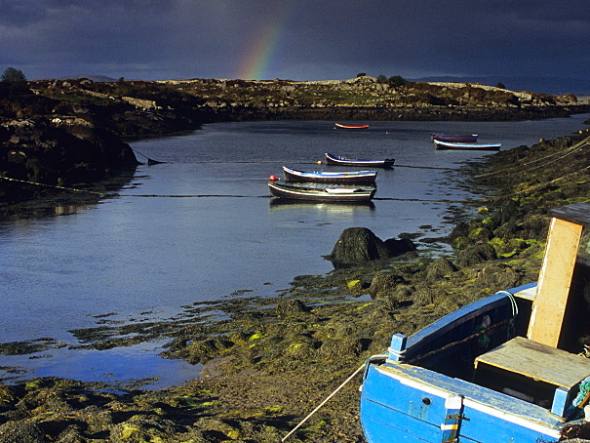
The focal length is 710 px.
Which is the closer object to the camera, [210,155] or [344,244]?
[344,244]

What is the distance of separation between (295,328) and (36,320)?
6.93 m

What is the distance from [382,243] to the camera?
23.1 metres

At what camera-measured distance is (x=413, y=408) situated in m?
6.92

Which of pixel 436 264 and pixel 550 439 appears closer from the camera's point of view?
pixel 550 439

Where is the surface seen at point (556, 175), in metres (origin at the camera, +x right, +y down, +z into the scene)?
(15.89, -2.82, 41.98)

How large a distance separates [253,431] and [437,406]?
348 cm

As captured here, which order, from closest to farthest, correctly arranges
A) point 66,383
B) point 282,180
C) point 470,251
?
point 66,383, point 470,251, point 282,180

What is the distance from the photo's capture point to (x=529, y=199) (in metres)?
32.7

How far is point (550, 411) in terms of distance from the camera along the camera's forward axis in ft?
20.8

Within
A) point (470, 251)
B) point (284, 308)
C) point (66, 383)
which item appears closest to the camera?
point (66, 383)

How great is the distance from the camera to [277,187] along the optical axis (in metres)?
38.4

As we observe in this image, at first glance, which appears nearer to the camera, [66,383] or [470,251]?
[66,383]

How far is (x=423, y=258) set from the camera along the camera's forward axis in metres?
22.4

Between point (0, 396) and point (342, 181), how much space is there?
30.3 metres

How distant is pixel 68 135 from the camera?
49.3 meters

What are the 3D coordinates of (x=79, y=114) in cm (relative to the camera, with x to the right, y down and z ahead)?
(-1846, -919, 6235)

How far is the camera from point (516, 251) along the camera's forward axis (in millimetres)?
20729

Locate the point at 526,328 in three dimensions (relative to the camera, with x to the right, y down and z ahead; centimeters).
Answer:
(323, 149, 967)

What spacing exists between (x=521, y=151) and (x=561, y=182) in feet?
57.6

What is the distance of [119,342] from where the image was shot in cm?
1554

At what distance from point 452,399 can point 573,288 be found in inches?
143

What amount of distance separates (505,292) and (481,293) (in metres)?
6.01
